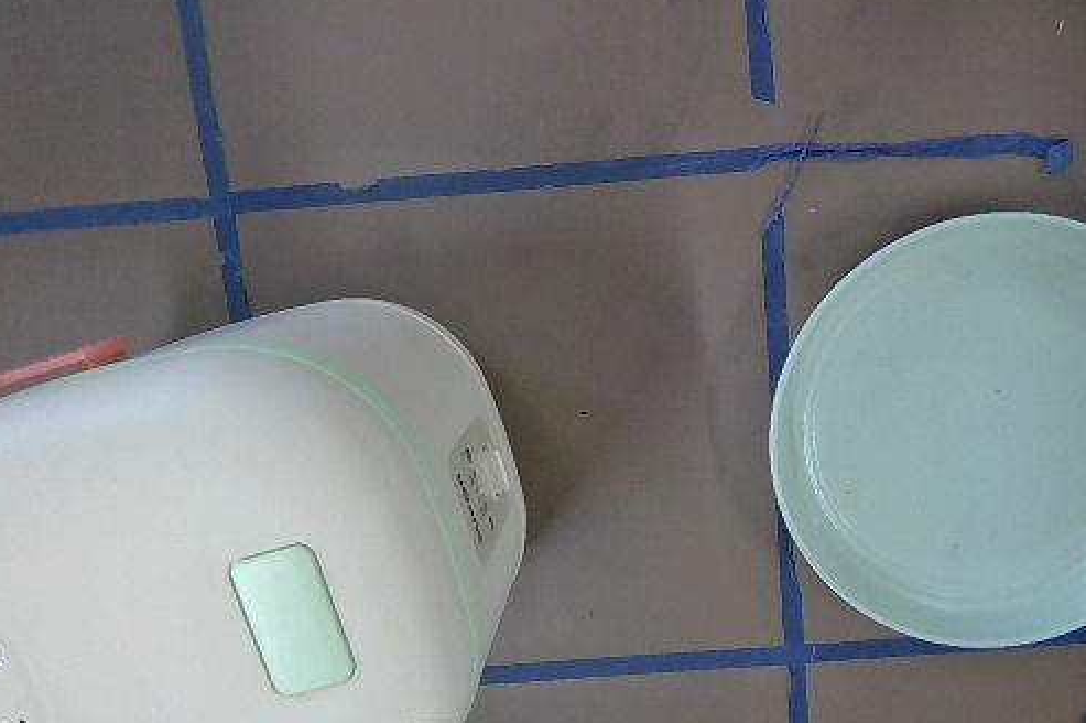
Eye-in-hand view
The pale green button — how wide is it in reality?
[A] 1.3 cm
[B] 2.6 cm

B

In this picture, how far from the camera is the orange handle?
[A] 70.5 cm
[B] 103.3 cm
[C] 32.8 cm
[D] 48.1 cm

C

The pale green button, length end to end?
[A] 4.4 cm
[B] 2.1 cm
[C] 9.4 cm
[D] 20.2 cm

A

the depth at the pale green button?
[A] 135.3 cm
[B] 29.6 cm
[C] 63.3 cm

B

